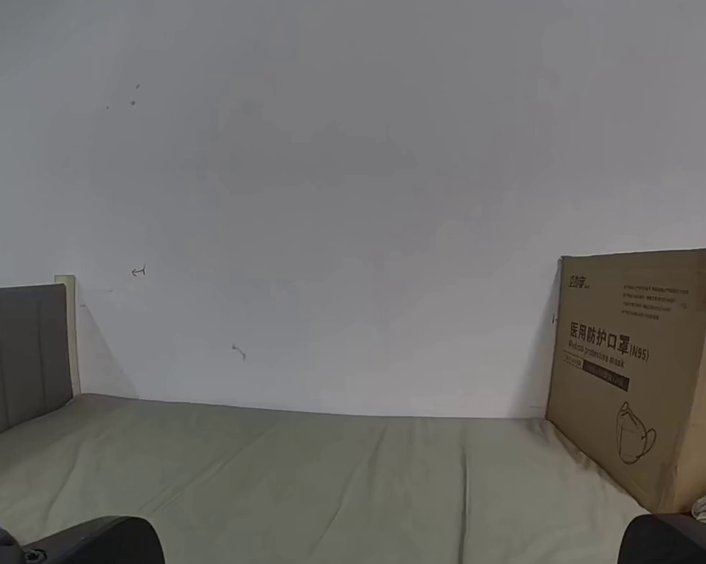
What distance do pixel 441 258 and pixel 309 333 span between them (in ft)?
1.39

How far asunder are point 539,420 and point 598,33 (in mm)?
1302

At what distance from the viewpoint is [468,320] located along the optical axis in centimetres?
110.8

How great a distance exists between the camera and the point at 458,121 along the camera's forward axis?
3.587 ft

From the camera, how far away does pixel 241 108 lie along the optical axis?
1.11 m

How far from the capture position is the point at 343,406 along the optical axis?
1121mm

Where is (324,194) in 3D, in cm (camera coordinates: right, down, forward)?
(-8.2, -24.3, 111.2)

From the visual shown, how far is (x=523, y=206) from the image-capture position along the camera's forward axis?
3.586 ft

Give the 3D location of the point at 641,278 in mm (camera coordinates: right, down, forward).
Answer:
(593, -24, 701)

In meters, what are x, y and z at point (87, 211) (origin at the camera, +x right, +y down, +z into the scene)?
(-0.849, -0.245, 1.126)

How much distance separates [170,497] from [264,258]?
0.68 metres

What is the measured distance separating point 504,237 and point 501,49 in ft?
1.96

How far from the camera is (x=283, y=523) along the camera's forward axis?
55.2cm

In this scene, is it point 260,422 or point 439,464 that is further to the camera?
point 260,422

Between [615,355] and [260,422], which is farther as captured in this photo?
[260,422]

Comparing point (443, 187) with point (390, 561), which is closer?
point (390, 561)

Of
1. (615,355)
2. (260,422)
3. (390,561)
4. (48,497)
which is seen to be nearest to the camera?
(390,561)

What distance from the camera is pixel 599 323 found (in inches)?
33.70

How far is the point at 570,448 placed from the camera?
84.1cm

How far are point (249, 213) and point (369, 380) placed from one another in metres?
0.58

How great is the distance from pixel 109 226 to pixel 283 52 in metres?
0.74

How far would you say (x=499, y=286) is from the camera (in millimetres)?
1104

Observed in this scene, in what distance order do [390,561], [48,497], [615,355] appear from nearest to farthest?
[390,561], [48,497], [615,355]
